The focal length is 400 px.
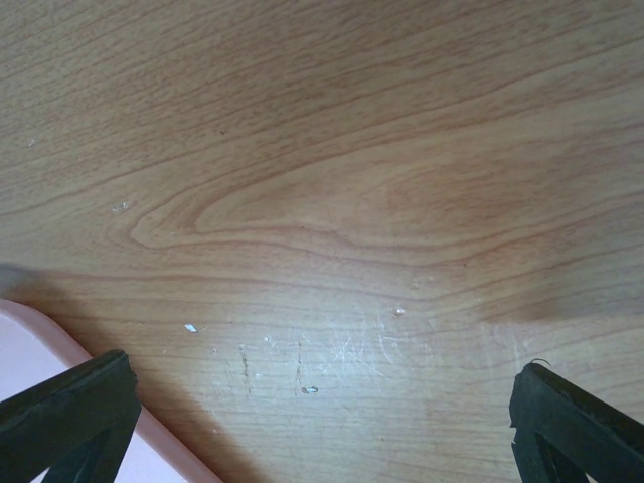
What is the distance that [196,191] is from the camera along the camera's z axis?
0.402ft

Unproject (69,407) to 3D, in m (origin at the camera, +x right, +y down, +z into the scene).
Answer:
(-0.048, 0.031, 0.074)

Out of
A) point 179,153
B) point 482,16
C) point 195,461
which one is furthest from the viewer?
point 195,461

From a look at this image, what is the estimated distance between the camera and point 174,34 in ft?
0.356

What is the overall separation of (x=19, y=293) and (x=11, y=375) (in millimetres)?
32

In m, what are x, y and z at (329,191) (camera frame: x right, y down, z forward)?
(0.002, -0.014, 0.112)

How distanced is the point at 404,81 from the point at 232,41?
1.85 inches

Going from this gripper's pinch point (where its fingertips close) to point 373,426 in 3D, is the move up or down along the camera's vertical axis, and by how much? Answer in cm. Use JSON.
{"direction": "down", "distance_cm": 3.0}

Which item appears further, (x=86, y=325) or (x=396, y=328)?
(x=86, y=325)

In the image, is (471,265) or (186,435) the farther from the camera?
(186,435)

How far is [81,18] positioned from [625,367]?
0.601ft

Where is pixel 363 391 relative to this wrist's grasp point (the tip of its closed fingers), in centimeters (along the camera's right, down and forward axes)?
(1.3, 1.6, 3.6)

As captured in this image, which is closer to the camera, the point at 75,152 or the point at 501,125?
the point at 501,125

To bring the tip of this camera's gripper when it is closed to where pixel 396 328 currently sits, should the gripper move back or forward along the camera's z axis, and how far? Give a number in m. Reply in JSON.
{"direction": "forward", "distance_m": 0.025}

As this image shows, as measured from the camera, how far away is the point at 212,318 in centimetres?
13.7

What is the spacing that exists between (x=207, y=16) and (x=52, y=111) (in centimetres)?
6.3

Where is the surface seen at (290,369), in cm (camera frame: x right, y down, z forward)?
(-1.1, 4.4, 13.5)

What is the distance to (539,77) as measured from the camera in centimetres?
9.1

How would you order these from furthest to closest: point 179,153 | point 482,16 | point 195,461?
point 195,461
point 179,153
point 482,16

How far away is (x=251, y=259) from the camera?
0.412 feet

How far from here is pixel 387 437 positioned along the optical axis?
0.134 metres

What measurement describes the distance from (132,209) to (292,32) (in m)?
0.077

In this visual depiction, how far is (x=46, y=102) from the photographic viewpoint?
0.126 m

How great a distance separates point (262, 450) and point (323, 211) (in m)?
0.100

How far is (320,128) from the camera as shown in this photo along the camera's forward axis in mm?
107

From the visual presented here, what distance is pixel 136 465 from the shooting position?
0.155 m

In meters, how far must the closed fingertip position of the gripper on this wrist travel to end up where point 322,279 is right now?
0.034
